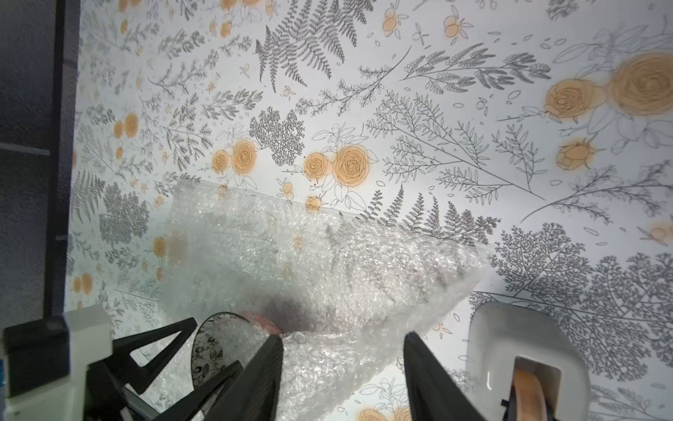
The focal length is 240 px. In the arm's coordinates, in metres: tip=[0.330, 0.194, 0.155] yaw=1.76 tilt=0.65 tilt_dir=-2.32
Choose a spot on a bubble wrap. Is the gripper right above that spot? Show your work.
Bubble wrap: pixel (349, 281)
Where the gripper would land: (401, 278)
Offset right in the picture ≈ -0.052 m
Offset up in the picture ≈ -0.008 m
Picture right, in the arm's axes = (cos(yaw), sin(yaw)) = (cos(1.76), sin(1.76)) = (-0.188, 0.982)
Picture up, in the arm's axes = (-sin(yaw), cos(yaw)) = (-0.982, -0.188)
Move = offset right * picture right + offset up * picture up = -0.052 * (-0.188, 0.982) + (-0.008) * (-0.982, -0.188) = (0.018, -0.050) m
Goal = tip + move = (0.330, 0.194) + (0.018, -0.050) = (0.348, 0.144) m
Distance to move = sqrt(0.018^2 + (-0.050)^2) = 0.053 m
Lined up (within 0.02 m)? 0.053 >= 0.02, so no
